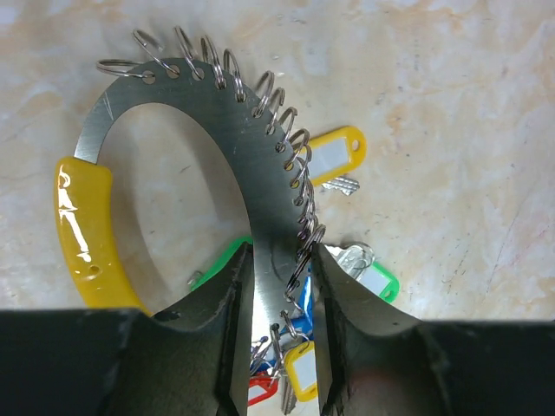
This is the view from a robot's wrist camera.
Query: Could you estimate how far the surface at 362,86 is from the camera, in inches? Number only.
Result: 7
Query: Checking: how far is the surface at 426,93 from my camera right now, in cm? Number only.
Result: 18
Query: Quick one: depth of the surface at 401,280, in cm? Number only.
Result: 21
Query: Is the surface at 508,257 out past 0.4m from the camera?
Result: no
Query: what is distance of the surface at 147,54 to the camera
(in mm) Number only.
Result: 129
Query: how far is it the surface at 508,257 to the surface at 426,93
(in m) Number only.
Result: 0.15
